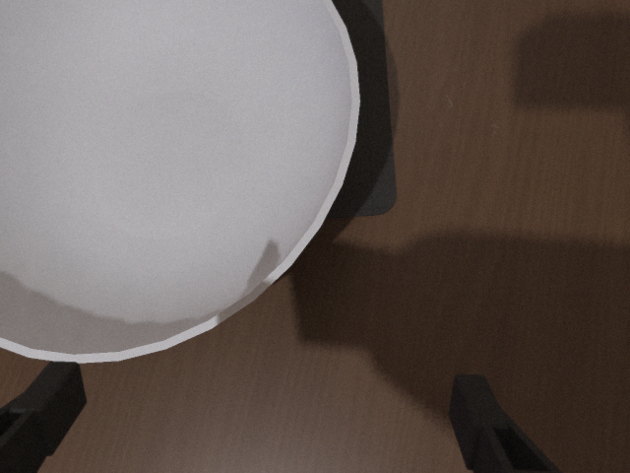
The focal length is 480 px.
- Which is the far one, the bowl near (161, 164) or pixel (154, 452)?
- The bowl near (161, 164).
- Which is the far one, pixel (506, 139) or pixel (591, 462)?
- Pixel (506, 139).
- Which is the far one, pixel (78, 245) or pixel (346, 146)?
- Pixel (78, 245).
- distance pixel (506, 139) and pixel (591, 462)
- About 13.5 cm.
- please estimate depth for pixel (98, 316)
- About 19.5 cm.
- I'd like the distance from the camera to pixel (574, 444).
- About 17.9 cm.
